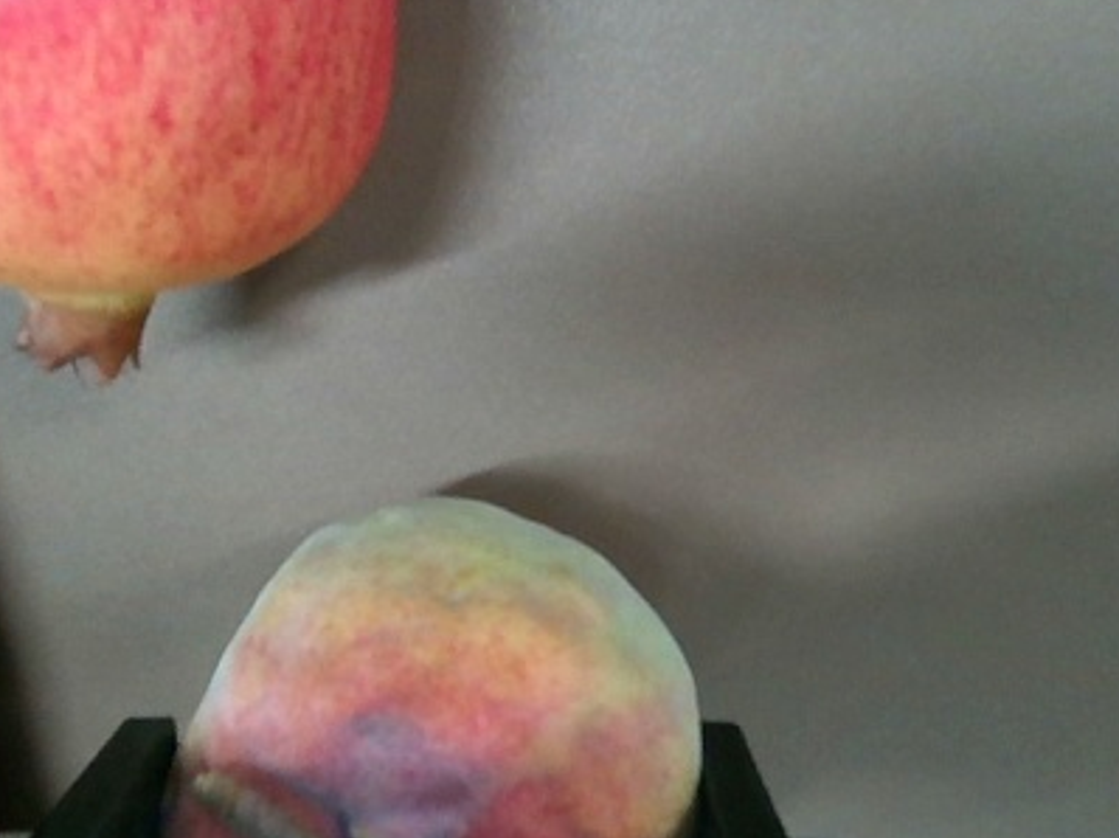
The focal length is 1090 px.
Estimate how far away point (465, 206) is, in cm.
17.2
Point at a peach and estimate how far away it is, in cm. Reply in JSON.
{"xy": [451, 690], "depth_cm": 12.5}
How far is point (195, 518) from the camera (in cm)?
19.0
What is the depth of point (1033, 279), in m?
0.161
